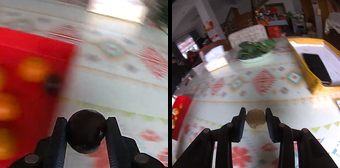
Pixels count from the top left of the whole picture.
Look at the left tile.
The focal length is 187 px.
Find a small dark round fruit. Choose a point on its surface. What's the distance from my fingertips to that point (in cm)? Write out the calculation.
Where the fingertips would meet: at (86, 122), depth: about 13.1 cm
Small dark round fruit: at (86, 131), depth: about 11.0 cm
Forward = object depth - fingertip depth = 11.0 - 13.1 = -2.1 cm
Right of the fingertips: about 0.0 cm
Down from the fingertips: about 0.0 cm
Straight-line distance = sqrt(forward^2 + right^2 + down^2) = sqrt((-2.1)^2 + 0.0^2 + 0.0^2) = 2.1 cm
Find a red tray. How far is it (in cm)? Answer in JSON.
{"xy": [15, 39], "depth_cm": 28.0}
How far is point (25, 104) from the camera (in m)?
0.220
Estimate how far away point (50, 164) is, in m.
0.078
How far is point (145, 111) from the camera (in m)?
0.260
